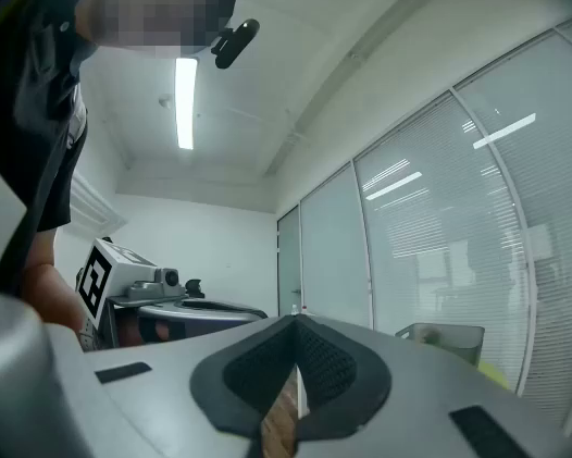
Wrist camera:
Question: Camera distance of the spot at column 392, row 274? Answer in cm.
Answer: 108.1 cm

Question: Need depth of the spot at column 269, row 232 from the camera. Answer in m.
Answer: 3.205 m

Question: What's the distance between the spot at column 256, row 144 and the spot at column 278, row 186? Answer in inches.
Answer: 37.9 in

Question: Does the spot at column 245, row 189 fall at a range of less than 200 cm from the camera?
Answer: no

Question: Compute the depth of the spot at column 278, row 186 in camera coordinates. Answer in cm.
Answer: 339.3 cm

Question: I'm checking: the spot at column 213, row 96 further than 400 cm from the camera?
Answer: no

